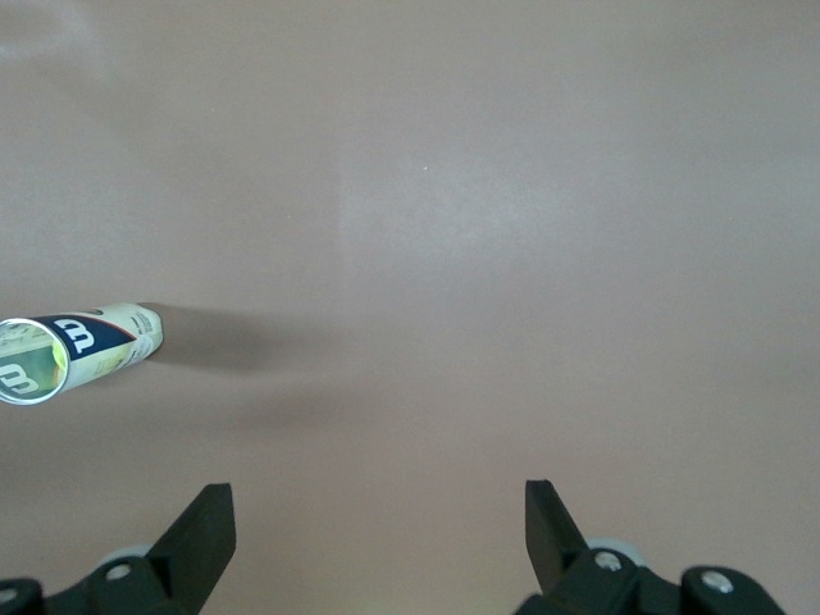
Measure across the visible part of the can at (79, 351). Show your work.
Physical span ≈ 7.3 cm
Opposite edges: (74, 311), (84, 383)
Span in pixels = √((84 - 74)² + (383 - 311)²) = 73 px
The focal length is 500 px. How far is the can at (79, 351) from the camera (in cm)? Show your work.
Distance = focal length × physical span / span in pixels = 500 × 7.3 / 73 = 50.0 cm
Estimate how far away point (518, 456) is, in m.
0.676
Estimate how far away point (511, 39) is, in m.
0.620
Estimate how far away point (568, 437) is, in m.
0.678
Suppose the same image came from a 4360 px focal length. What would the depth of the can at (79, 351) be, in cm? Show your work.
Distance = focal length × physical span / span in pixels = 4360 × 7.3 / 73 = 436.0 cm
